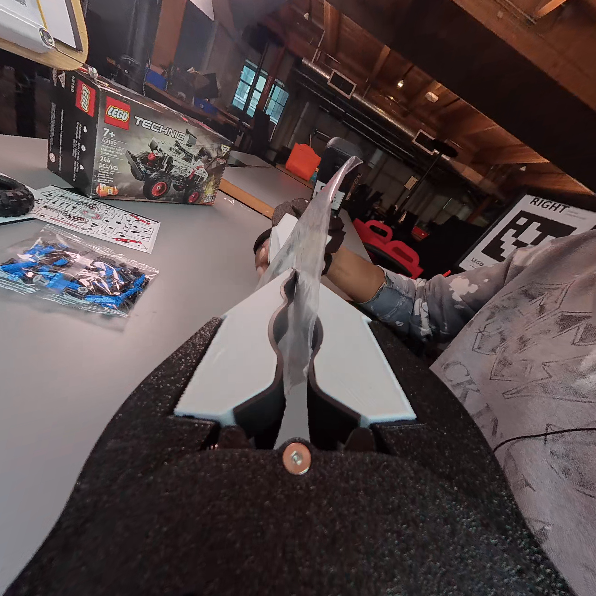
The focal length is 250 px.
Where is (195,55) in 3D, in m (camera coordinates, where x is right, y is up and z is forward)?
(-1.434, 3.396, 3.496)

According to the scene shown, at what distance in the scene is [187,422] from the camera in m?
0.062

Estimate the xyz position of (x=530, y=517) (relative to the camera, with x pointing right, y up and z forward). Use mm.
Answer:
(189, -179, 204)

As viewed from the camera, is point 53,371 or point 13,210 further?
point 13,210

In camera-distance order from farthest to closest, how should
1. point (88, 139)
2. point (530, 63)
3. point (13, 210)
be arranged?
point (530, 63) → point (88, 139) → point (13, 210)

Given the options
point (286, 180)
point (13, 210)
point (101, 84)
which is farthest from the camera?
point (286, 180)

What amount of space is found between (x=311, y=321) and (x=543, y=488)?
0.270 metres

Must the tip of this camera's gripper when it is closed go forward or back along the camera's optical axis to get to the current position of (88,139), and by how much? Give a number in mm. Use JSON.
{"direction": "forward", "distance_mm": 169}

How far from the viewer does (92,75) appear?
0.300 m

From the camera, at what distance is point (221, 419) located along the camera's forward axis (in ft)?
0.207

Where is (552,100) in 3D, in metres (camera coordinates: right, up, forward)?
(3.045, 2.368, 2.997)

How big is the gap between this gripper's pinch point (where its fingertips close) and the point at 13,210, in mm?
307

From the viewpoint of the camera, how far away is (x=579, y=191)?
4.320 meters

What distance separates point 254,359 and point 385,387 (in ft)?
0.131

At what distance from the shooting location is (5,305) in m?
0.190

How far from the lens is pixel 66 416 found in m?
0.157

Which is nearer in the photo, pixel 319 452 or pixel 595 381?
pixel 319 452

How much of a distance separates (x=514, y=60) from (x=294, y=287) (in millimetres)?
4593

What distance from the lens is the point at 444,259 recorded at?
1.139m

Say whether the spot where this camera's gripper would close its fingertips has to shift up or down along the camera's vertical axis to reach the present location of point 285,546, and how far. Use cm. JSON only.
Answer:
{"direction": "down", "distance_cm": 5.5}

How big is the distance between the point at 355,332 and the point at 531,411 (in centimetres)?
27.4

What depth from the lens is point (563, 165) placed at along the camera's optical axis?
3.332 metres

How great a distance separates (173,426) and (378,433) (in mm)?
50

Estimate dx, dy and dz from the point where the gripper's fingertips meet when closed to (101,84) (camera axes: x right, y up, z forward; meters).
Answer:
(-0.236, 0.241, 0.147)

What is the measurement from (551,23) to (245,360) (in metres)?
4.785

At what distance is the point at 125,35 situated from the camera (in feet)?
7.893

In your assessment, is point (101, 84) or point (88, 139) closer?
point (101, 84)
